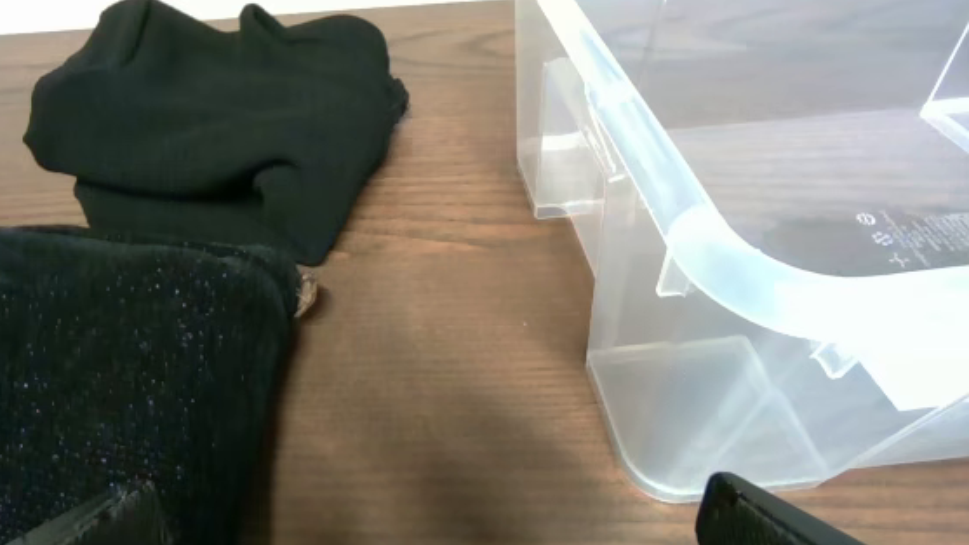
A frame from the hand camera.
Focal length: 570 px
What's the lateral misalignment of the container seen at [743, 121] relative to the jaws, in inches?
right: 8.6 inches
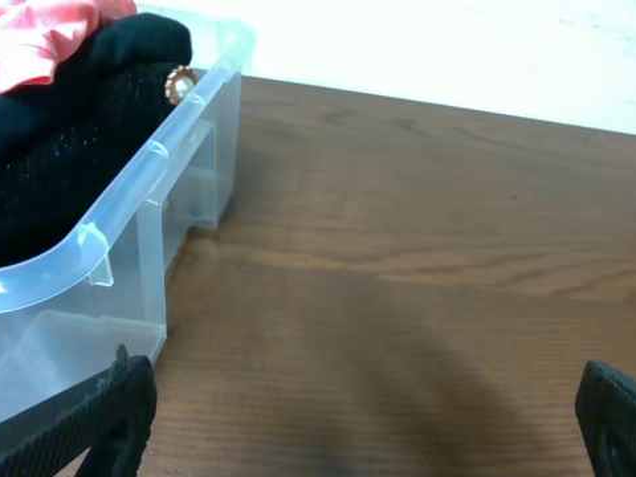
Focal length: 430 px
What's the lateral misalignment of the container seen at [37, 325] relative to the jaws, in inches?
left: 5.0 inches
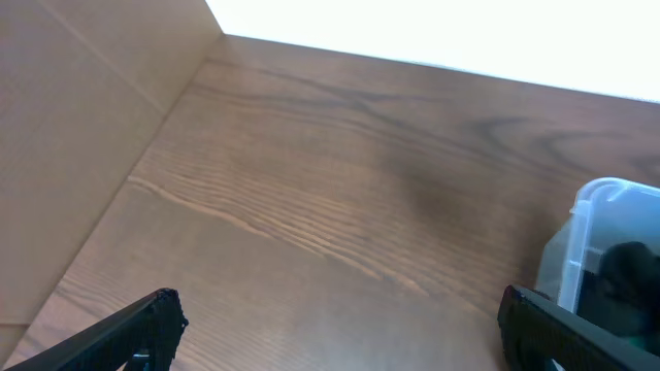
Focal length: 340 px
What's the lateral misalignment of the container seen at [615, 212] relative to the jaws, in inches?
right: 10.9 inches
